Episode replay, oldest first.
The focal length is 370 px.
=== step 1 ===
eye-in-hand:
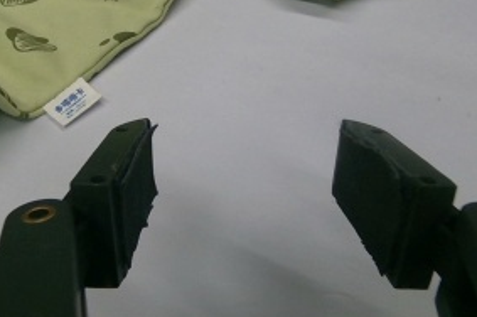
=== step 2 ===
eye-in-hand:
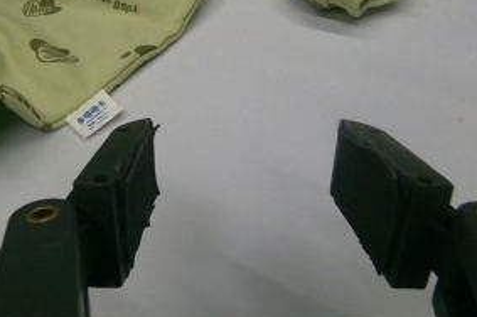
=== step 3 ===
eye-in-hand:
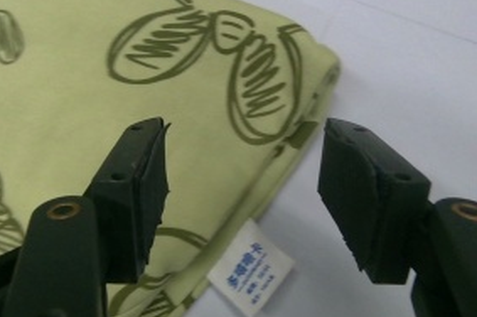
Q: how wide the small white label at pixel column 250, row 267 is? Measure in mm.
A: 22
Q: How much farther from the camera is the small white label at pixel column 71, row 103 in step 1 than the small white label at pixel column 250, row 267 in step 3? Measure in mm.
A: 57
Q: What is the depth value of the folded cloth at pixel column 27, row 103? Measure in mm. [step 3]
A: 146
